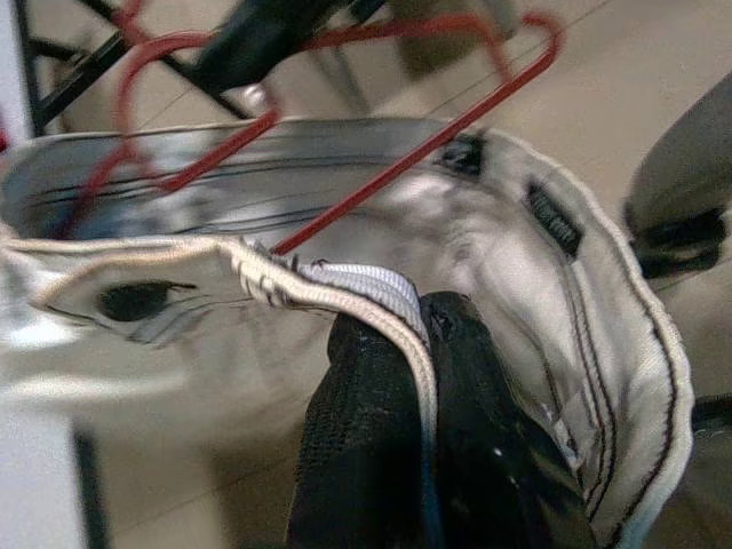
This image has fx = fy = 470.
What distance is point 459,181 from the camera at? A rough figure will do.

approx. 0.26 meters

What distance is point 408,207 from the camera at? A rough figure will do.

approx. 0.27 meters

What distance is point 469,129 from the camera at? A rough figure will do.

approx. 0.25 meters

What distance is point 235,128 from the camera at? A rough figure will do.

approx. 0.23 meters

